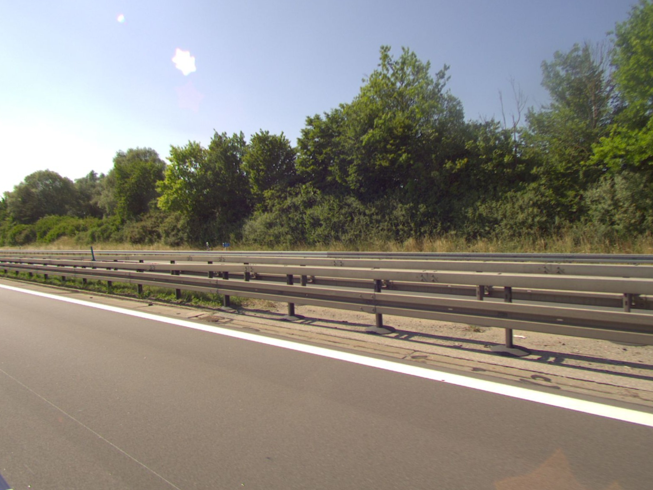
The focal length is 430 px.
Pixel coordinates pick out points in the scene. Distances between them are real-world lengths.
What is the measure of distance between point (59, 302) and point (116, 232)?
49.7 metres

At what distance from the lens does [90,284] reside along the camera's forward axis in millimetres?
14662

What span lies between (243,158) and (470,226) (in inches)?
908

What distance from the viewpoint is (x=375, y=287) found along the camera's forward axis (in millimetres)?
8473

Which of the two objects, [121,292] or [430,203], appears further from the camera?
[430,203]

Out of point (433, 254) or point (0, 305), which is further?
point (433, 254)

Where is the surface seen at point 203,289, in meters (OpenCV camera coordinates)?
(-2.69, 0.95, 9.41)

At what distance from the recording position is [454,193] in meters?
26.9

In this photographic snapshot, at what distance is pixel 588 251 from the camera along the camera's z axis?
19526 millimetres

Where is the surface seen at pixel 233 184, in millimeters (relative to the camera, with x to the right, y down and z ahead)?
(-8652, -5497, 40016)

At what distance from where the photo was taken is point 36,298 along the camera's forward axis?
511 inches

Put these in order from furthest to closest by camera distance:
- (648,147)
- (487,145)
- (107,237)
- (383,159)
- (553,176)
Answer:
(107,237), (383,159), (487,145), (553,176), (648,147)

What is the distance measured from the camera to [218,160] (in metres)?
39.7

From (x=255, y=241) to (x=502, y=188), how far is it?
19.3 m

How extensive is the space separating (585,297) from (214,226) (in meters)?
37.4

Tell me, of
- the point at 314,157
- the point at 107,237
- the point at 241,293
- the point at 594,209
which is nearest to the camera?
the point at 241,293

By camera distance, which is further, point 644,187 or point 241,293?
point 644,187

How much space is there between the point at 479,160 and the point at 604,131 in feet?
20.2

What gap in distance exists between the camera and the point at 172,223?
45884 mm

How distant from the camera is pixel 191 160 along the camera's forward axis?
140ft

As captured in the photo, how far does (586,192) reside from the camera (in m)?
22.0

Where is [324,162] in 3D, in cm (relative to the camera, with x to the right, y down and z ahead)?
(-20, -598, 3209)

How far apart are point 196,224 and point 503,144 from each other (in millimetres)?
29204
